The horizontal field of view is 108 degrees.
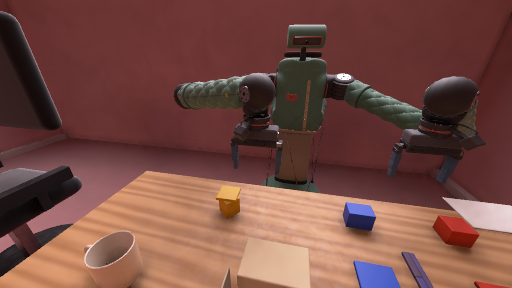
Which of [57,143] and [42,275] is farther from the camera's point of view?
[57,143]

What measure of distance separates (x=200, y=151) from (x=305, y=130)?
188.7cm

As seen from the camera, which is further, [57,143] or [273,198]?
[57,143]

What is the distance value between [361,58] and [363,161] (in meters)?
1.174

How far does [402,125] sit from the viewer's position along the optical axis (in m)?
0.870

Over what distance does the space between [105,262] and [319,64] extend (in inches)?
47.79

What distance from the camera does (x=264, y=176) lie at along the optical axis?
2.144 metres

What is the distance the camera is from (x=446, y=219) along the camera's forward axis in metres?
0.536

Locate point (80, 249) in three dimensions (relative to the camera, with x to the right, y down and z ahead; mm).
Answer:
(-465, 279, 500)

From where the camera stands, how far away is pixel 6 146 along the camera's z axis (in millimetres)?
2528

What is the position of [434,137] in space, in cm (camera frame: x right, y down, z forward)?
(41.7, -1.5, 44.2)

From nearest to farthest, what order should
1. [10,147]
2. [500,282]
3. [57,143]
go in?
[500,282] → [10,147] → [57,143]

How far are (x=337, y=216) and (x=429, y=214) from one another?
30.7 centimetres

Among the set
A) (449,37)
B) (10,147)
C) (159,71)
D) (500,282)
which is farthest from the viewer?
(10,147)

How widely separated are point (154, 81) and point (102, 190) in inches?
55.41

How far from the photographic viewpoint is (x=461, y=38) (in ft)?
5.491

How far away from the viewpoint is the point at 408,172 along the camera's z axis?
88.01 inches

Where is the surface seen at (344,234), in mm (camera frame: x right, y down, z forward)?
(257, 262, 548)

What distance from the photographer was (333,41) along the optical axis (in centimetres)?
187.6

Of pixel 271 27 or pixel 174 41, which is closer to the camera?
pixel 271 27

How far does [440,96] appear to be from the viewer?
406mm

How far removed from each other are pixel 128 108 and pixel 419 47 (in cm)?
349.3

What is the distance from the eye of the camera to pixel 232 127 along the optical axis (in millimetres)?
2480
